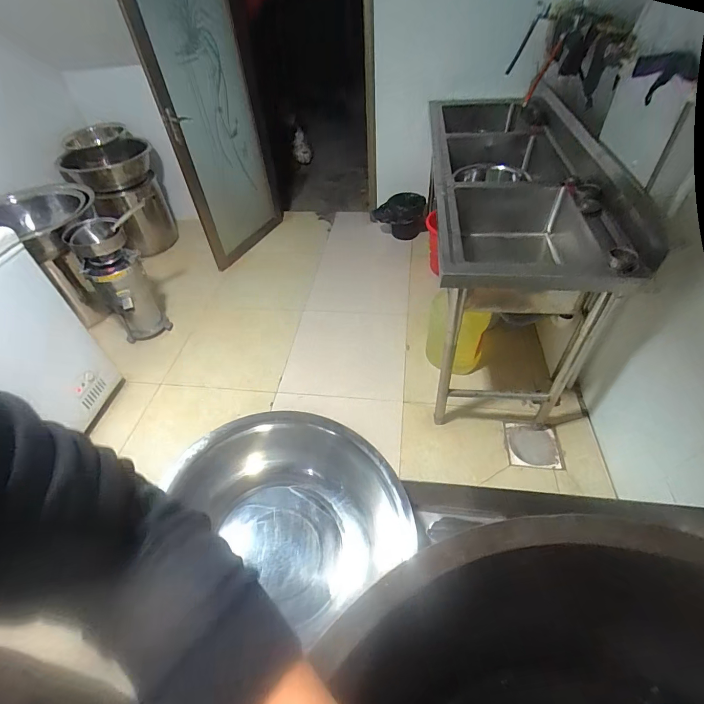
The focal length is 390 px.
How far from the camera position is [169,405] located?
187.2 cm

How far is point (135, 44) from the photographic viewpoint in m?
1.93

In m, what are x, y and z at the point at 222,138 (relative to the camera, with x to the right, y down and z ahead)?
(-0.772, -1.276, 2.311)

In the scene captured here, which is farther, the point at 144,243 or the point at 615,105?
the point at 144,243

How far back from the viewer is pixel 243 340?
7.119ft

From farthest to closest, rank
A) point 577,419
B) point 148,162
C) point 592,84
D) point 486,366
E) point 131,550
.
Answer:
1. point 148,162
2. point 486,366
3. point 577,419
4. point 592,84
5. point 131,550

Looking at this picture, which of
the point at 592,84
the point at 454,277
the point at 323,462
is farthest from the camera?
the point at 592,84

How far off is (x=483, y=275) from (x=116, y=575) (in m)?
1.07

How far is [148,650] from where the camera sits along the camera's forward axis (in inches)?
9.46

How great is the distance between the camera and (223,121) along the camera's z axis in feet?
7.55

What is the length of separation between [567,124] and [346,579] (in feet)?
5.43

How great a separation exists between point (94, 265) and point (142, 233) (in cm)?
78.2

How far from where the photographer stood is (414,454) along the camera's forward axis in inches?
64.66

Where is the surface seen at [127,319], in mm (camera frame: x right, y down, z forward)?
(-1216, -176, 2097)

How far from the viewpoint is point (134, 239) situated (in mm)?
2477

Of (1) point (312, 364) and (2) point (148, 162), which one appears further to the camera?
(2) point (148, 162)

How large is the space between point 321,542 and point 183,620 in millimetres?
428

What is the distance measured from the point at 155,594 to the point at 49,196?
98.28 inches

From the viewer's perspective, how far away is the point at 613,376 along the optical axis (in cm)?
153.0

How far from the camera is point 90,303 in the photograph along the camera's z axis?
227.0cm

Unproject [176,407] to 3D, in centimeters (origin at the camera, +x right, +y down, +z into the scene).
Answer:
(-84.7, 26.6, 186.9)

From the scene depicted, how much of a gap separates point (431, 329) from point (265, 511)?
1413mm
